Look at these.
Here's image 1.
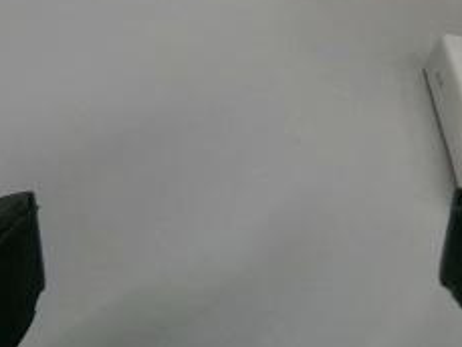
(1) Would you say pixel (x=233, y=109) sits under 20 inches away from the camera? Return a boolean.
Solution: true
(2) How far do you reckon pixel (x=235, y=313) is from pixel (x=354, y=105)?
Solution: 4.4 inches
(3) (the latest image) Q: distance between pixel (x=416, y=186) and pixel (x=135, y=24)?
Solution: 5.9 inches
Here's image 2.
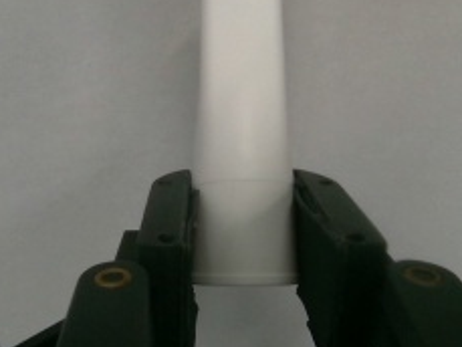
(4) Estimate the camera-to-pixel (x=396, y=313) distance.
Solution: 2.6 inches
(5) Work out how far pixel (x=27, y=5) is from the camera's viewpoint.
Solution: 5.4 inches
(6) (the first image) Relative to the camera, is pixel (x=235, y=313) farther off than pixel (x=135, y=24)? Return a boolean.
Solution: false
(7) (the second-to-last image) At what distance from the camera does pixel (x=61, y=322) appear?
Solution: 4.9 inches
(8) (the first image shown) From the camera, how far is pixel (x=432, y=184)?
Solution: 7.1 inches
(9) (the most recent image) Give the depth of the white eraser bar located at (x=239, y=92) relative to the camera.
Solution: 3.3 inches
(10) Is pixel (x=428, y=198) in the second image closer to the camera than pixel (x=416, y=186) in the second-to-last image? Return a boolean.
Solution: true
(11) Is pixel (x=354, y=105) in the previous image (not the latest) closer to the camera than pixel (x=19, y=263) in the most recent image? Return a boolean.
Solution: false
